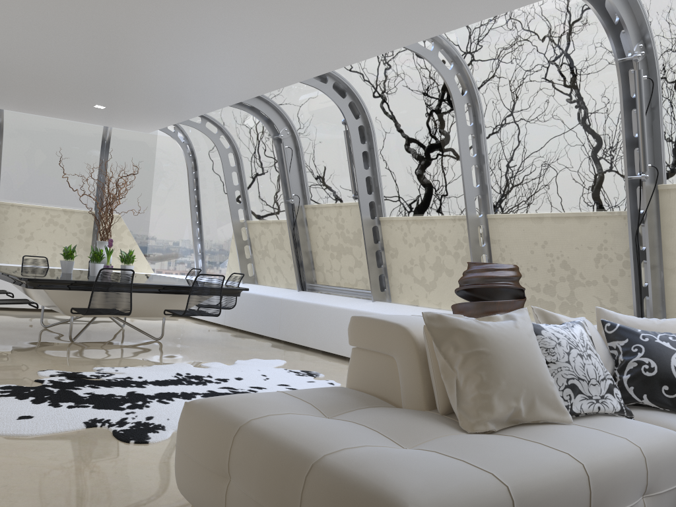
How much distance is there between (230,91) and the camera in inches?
249

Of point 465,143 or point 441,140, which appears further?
point 441,140

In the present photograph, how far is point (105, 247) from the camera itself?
7.50 m

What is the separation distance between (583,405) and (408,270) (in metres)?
4.15

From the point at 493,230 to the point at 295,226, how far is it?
318 centimetres

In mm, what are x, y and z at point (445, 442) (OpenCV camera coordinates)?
(391, 690, 2136)

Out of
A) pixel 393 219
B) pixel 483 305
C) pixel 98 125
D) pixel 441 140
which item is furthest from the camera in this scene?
pixel 98 125

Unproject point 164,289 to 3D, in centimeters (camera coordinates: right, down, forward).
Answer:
(-191, 40, 644)

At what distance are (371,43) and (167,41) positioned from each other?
1.77m

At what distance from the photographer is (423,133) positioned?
20.6 ft

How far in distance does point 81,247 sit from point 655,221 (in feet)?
28.9

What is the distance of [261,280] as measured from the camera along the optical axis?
371 inches

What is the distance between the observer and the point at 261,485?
2.00 meters

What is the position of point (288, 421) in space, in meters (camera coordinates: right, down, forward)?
(-0.19, 0.64, 2.21)

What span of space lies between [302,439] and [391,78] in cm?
487

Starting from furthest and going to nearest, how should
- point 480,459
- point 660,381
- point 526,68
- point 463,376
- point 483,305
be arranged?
1. point 526,68
2. point 483,305
3. point 660,381
4. point 463,376
5. point 480,459

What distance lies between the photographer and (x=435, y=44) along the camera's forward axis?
5.29 meters

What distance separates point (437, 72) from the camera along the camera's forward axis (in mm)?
5743

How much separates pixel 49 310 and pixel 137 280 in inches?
159

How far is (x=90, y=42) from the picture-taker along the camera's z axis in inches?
204

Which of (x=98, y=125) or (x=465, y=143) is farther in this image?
(x=98, y=125)

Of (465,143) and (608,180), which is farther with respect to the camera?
(465,143)

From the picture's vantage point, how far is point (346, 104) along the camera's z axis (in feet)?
21.8
